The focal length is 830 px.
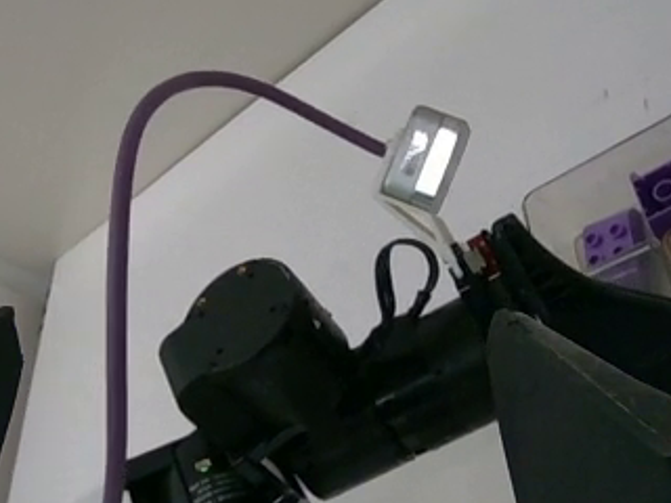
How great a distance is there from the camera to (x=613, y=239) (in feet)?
1.70

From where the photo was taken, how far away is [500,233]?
0.33m

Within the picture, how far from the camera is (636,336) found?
323mm

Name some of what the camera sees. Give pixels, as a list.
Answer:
- purple cord (120, 198)

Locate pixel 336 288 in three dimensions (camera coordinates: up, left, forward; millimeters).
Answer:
(-31, 0, 718)

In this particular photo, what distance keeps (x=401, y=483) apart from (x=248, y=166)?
44.5 cm

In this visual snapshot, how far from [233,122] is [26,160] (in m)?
0.28

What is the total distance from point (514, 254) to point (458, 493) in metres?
0.27

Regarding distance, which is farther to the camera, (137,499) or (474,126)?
(474,126)

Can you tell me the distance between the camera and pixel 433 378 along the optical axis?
0.34m

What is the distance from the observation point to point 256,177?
2.933ft

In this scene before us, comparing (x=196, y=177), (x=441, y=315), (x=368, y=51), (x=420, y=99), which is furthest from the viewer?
(x=196, y=177)

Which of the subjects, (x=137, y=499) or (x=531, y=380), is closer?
(x=531, y=380)

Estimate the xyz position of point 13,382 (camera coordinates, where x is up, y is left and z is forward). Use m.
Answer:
(-0.024, 0.058, 0.146)

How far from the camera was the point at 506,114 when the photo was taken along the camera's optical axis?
2.185ft

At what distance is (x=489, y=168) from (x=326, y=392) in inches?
14.34

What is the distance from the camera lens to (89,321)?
102.5 cm

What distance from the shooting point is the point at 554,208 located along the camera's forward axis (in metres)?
0.55
